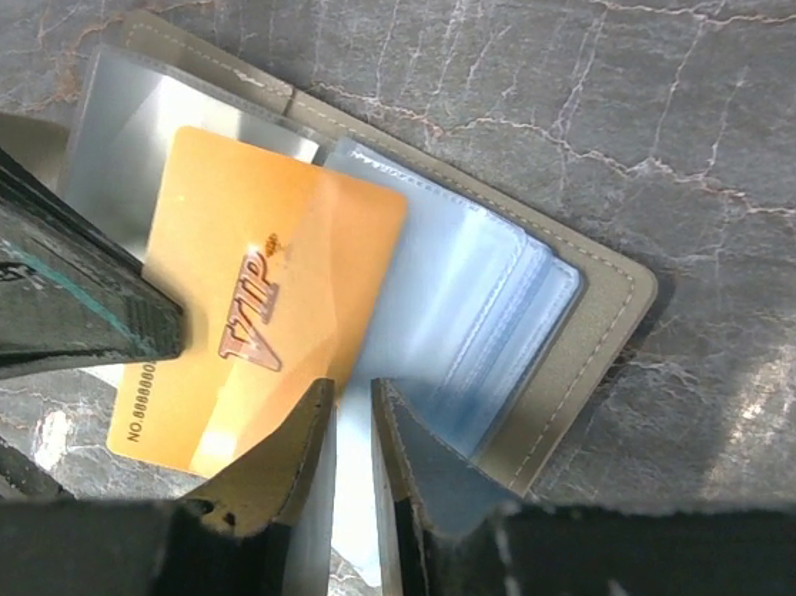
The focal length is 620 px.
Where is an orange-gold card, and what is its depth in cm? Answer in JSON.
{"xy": [276, 231], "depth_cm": 14.3}
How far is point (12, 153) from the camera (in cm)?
22.7
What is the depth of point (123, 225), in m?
0.17
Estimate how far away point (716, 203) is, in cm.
12.5
